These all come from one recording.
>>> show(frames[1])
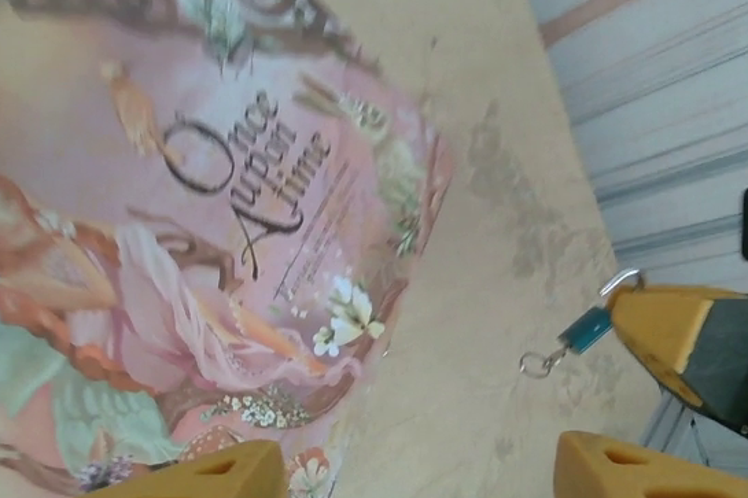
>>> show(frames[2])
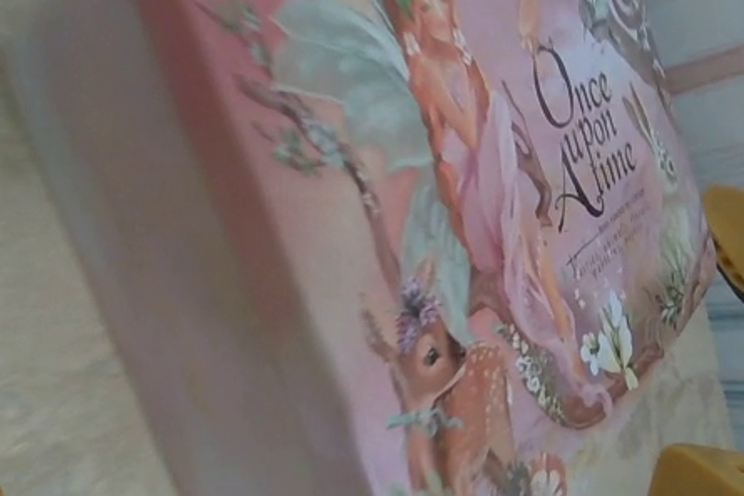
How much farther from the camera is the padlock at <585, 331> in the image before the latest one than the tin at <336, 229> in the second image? 131 mm
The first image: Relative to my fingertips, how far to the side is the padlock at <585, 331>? 83 mm right
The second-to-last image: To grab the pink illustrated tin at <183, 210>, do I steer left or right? left
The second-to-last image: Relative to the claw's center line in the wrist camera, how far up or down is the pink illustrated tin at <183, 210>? 7 mm up
